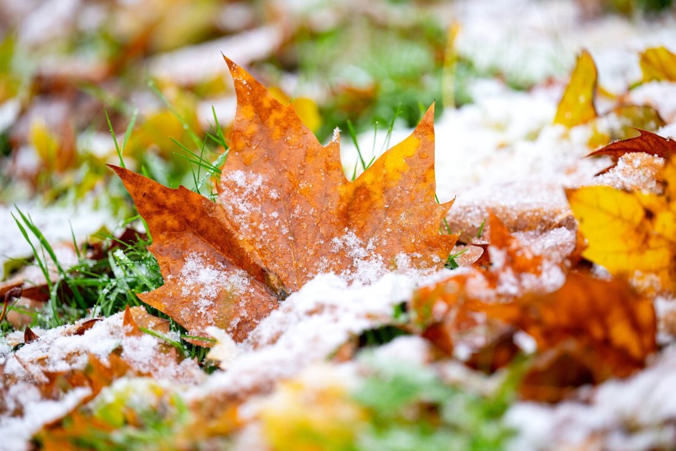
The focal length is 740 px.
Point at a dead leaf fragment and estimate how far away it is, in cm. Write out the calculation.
Pixel: (286, 218)
Edges: (153, 254), (432, 178)
Apparent size = √((432 - 153)² + (254 - 178)²) = 289 px
Physical size ≈ 13.0 cm
Distance = focal length × physical size / apparent size = 740 × 13.0 / 289 = 33.3 cm
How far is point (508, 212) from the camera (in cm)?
38.1
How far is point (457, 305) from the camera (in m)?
0.27
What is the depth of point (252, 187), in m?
0.34
